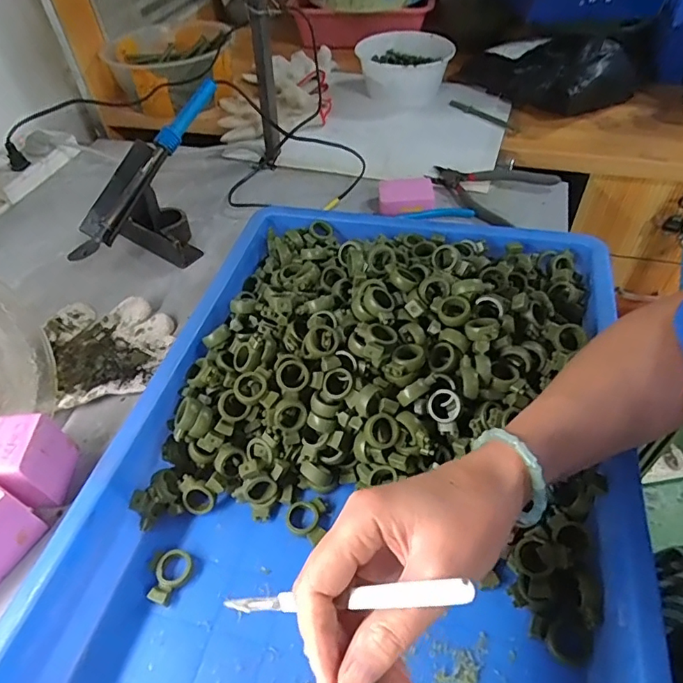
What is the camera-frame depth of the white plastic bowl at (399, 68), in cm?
89.7
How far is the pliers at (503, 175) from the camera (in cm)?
71.5
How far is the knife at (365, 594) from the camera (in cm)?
23.7
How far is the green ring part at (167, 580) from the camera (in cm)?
36.8
